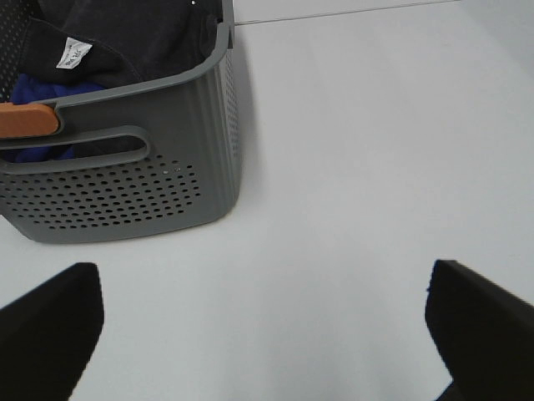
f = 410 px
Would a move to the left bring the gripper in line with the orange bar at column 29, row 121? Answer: yes
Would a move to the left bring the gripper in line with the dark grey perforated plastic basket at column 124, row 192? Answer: yes
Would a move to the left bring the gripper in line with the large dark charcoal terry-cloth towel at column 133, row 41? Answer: yes
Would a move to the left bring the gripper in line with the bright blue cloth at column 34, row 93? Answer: yes
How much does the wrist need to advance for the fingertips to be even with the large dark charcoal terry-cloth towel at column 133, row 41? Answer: approx. 39.7 centimetres
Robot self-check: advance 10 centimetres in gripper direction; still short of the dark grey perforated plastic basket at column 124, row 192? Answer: yes
